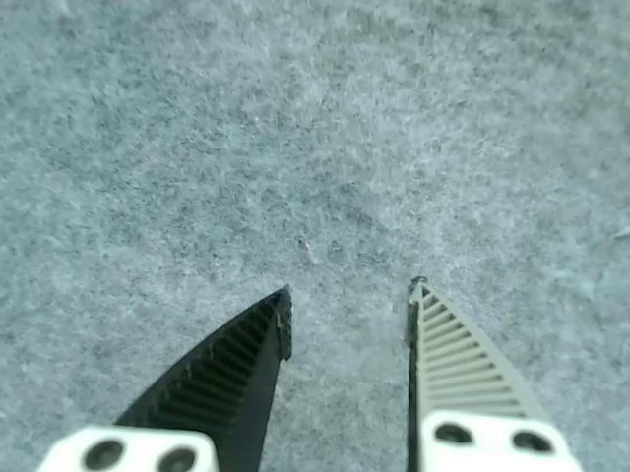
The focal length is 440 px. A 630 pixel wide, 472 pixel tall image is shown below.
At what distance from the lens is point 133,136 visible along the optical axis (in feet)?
0.45

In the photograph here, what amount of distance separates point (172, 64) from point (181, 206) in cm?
4.3

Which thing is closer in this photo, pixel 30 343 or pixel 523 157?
pixel 523 157

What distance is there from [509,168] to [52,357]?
158mm

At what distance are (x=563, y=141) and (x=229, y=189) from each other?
9.9 centimetres

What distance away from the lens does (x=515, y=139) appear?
129 mm

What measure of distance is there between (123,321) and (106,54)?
83mm

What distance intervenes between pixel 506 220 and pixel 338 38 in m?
0.07

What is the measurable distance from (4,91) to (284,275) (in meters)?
0.10

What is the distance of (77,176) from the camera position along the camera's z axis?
14.1cm

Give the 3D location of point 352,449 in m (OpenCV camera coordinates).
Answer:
(0.012, 0.069, 0.145)

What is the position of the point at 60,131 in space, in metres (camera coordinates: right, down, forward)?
(-0.079, -0.033, 0.139)

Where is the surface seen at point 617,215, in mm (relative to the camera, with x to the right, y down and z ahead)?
(88, -6, 129)

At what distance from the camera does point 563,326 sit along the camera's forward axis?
135mm

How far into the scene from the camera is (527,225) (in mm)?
132

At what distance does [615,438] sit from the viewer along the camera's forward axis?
13.8 centimetres

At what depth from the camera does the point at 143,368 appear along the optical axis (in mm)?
148

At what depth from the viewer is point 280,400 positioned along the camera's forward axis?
14.4 cm

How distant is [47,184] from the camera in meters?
0.14
